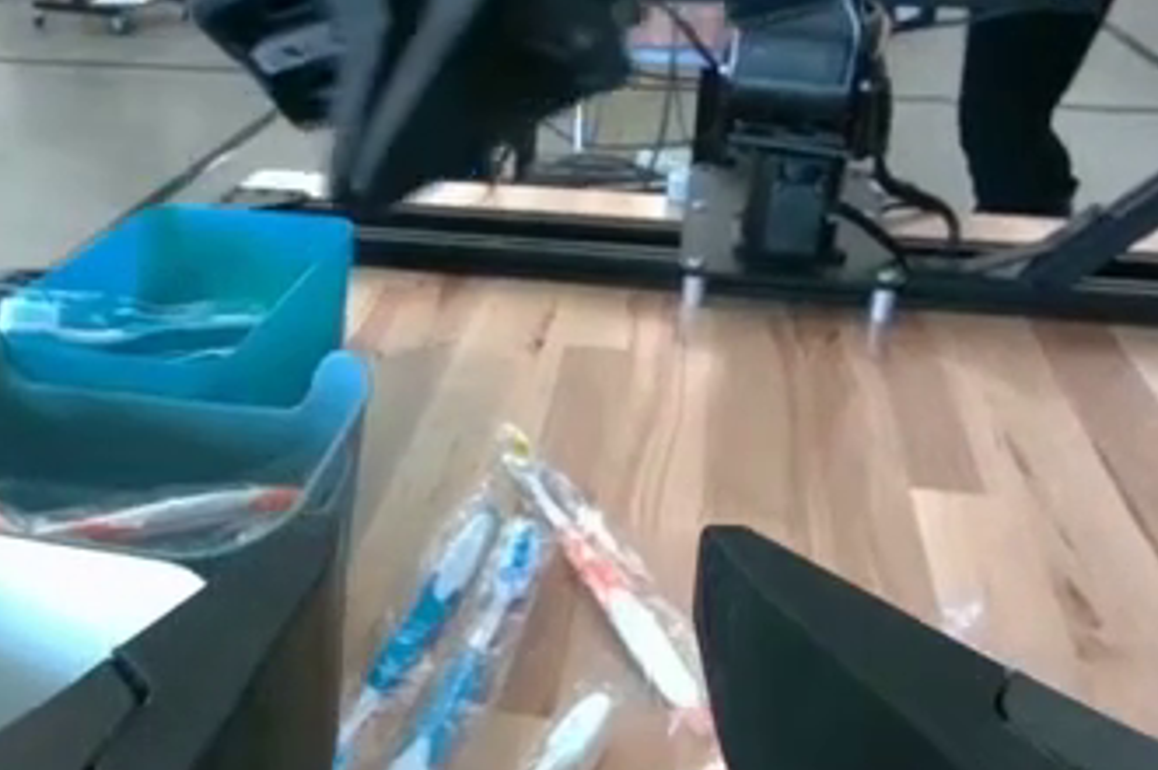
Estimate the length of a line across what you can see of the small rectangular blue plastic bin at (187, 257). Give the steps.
True span: about 15.0 cm
Edge pixels: (30, 288), (344, 314)
Span in pixels = sqrt((344 - 30)^2 + (314 - 288)^2) = 315 px
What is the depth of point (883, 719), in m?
0.071
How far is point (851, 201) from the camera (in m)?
0.733
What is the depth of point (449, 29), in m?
0.267
